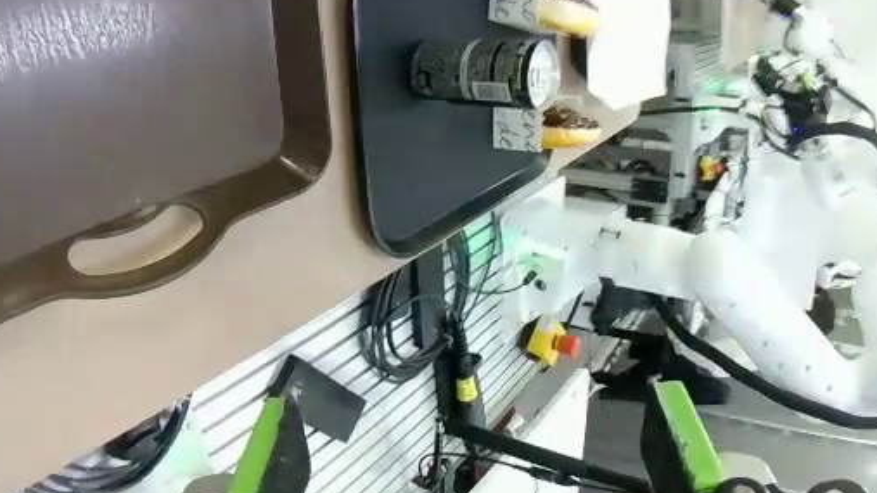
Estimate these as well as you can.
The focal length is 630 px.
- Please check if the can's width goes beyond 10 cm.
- No.
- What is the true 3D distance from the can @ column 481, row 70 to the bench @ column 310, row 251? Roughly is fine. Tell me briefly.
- Looks like 18 cm.
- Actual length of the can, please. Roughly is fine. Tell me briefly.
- Approximately 12 cm.
